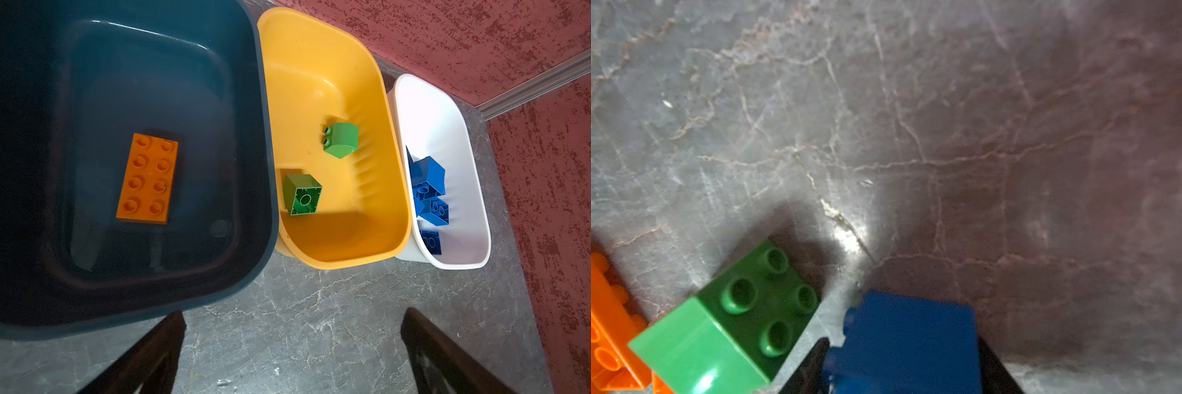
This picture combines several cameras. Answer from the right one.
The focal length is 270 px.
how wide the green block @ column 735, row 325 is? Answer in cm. approximately 3.2cm
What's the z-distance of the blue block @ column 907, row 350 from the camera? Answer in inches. approximately 3.0in
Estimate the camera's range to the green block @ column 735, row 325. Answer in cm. approximately 7.5cm
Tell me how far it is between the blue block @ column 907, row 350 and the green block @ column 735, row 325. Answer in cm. approximately 4.9cm
